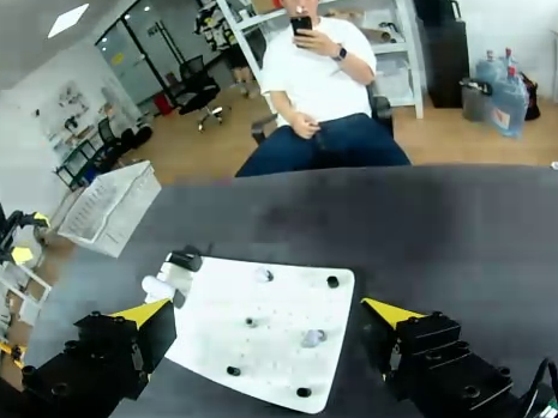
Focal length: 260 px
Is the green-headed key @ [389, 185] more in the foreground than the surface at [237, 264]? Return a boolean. There isn't a green-headed key in this view.
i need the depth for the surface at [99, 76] About 3.647 m from the camera.
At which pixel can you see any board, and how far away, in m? [267, 350], 0.238 m
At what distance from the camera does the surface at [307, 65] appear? It's 0.962 m away.
